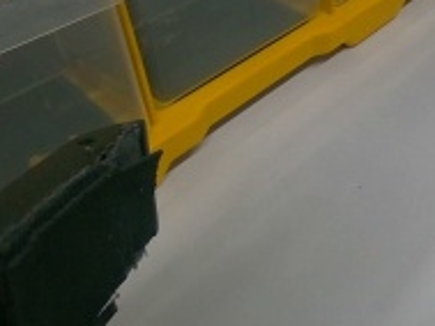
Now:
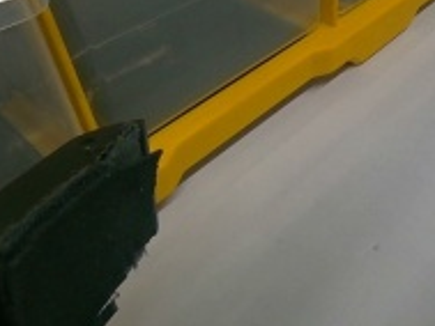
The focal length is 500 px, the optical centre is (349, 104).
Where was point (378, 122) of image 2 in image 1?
[367, 94]
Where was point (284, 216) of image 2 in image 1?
[289, 165]
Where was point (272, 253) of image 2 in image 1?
[280, 191]
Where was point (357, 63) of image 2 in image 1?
[351, 45]
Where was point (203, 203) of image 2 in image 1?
[225, 153]
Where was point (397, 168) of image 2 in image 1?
[381, 131]
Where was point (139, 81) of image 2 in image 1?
[178, 54]
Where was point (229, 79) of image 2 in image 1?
[245, 55]
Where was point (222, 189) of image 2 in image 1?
[239, 143]
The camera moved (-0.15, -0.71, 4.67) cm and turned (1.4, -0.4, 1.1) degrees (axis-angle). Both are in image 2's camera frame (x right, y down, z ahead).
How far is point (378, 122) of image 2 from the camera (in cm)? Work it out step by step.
Match in image 1: (367, 94)
Lens distortion: small
Without the rotation = (367, 94) rotated by (-1.4, 0.4, -1.1) degrees = (370, 106)
Parallax in y = 106 − 122 = -16 px
Pixels from centre = 106 − 104 = 2 px
Depth = (focal length × move down − pixels from centre × move ahead) ÷ parallax = (500 × (-0.71) − 2 × 4.67) ÷ (-16) = (-355 − 9.34) ÷ (-16) = -364.34 ÷ (-16) = 22.8 cm
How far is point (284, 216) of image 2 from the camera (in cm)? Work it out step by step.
Match in image 1: (289, 165)
Lens distortion: small
Without the rotation = (289, 165) rotated by (-1.4, 0.4, -1.1) degrees = (294, 178)
Parallax in y = 178 − 216 = -38 px
Pixels from centre = 178 − 104 = 74 px
Depth = (focal length × move down − pixels from centre × move ahead) ÷ parallax = (500 × (-0.71) − 74 × 4.67) ÷ (-38) = (-355 − 345.58) ÷ (-38) = -700.58 ÷ (-38) = 18.4 cm
